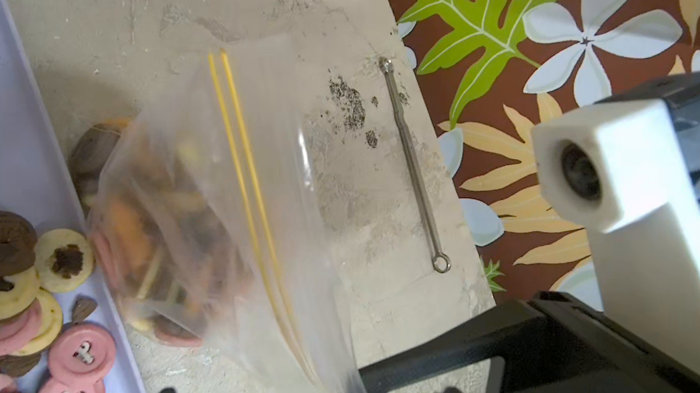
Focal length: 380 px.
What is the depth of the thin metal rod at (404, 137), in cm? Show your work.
Actual span ≈ 24.8 cm
Edge pixels: (381, 57), (443, 272)
Apparent span = √((443 - 381)² + (272 - 57)²) = 224 px
Distance from the camera = focal length × actual span / apparent span = 380 × 24.8 / 224 = 42.1 cm
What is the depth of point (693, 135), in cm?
9.9
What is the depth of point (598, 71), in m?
0.429
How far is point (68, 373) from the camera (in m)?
0.185
